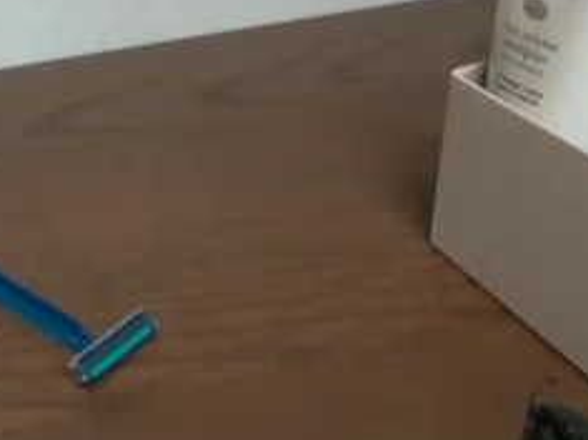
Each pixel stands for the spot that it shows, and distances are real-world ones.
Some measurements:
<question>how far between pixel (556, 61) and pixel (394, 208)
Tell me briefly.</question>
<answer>The Euclidean distance from pixel (556, 61) to pixel (394, 208) measures 13.5 centimeters.</answer>
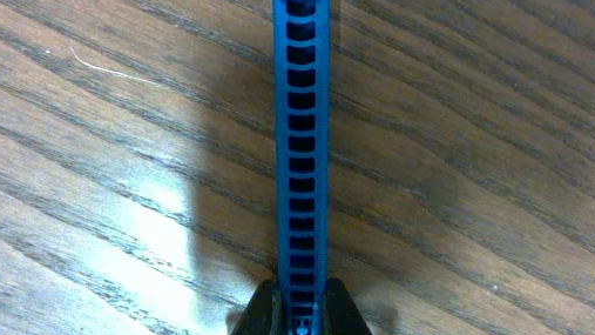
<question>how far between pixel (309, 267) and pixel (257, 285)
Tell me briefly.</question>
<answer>The Euclidean distance from pixel (309, 267) to pixel (257, 285) measures 1.8 centimeters.</answer>
